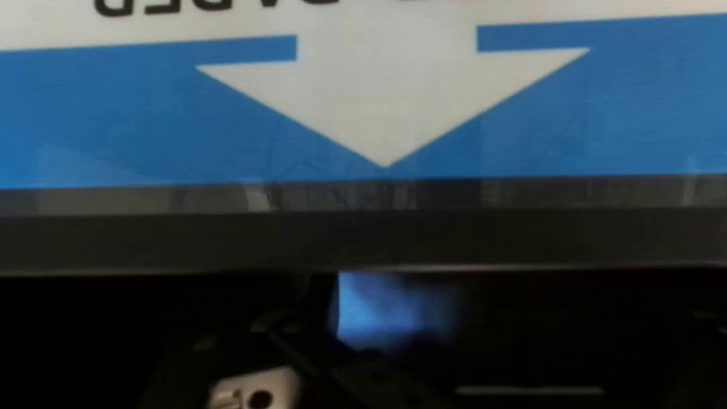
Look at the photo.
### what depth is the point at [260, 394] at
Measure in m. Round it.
0.11 metres

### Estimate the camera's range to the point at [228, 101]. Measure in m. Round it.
0.13 metres

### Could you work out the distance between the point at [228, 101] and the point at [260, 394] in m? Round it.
0.07 metres

